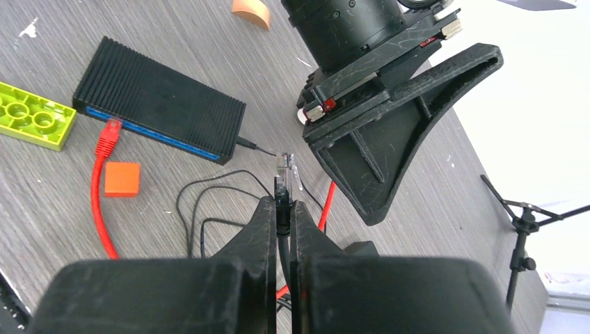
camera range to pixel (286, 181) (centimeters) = 13
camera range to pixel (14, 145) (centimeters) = 23
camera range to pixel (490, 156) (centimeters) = 64
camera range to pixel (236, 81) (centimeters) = 35
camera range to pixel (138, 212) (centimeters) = 26
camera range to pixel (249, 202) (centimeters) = 33
